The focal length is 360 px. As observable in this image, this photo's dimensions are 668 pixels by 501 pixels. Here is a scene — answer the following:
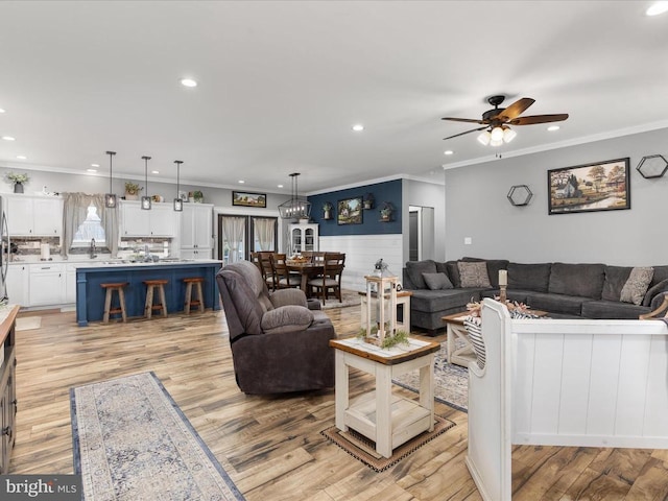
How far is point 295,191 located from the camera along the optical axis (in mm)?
9789

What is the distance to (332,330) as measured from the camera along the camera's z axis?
294cm

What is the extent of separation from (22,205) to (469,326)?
302 inches

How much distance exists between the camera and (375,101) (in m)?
3.68

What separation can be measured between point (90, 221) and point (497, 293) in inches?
299

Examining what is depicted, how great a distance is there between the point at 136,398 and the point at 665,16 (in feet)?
15.0

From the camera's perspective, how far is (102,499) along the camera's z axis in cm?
170

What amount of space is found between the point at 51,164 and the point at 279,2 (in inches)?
258

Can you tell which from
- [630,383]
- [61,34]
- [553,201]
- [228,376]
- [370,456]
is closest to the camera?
[630,383]

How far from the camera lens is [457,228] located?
6734mm

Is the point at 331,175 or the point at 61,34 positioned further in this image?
the point at 331,175

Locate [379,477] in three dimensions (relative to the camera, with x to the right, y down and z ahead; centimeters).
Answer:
(24, 119, 188)

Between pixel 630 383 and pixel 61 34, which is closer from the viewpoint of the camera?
pixel 630 383

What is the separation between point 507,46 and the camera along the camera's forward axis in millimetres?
2617

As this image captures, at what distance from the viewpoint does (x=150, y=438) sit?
7.33 ft

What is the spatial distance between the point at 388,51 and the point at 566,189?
3947mm

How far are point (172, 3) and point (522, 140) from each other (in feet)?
15.6

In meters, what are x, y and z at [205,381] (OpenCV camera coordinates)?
(-1.14, 1.16, 3.17)

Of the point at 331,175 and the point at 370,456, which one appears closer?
the point at 370,456

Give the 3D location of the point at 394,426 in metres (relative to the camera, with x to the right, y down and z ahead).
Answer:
(0.36, 1.06, 2.15)

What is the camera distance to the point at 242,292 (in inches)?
109

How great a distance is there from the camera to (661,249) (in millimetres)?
4398

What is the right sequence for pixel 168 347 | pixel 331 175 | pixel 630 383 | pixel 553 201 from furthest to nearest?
pixel 331 175 > pixel 553 201 > pixel 168 347 > pixel 630 383
